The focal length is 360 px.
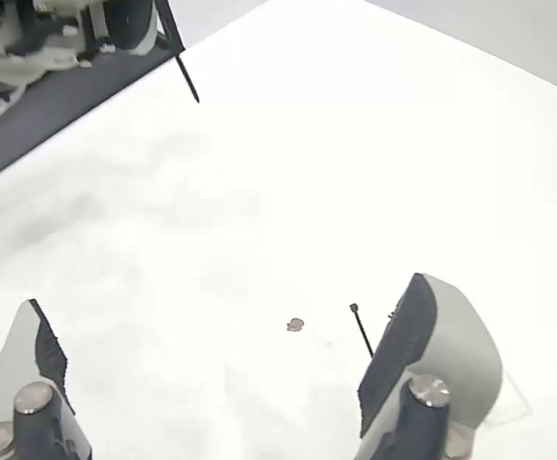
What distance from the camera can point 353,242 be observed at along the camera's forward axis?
315mm

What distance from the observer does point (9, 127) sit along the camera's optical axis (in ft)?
2.55

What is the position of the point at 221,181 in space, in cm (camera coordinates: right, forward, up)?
(-6.0, 37.4, 4.8)

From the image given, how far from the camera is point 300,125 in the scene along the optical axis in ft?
1.31

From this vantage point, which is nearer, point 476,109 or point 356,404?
point 356,404

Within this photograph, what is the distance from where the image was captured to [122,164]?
1.345 ft

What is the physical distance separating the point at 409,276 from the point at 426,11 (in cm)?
142.0

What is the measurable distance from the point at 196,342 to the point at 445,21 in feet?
4.85

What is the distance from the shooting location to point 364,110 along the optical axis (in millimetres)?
399

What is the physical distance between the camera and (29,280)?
33.2cm

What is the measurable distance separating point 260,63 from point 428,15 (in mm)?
1185

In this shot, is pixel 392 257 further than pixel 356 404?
Yes

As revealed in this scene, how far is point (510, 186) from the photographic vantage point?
0.32 metres

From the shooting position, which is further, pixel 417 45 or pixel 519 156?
pixel 417 45

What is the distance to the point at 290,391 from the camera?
10.10 inches

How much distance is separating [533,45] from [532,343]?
1339mm

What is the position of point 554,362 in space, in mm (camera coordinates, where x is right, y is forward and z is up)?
(185, 246, -89)
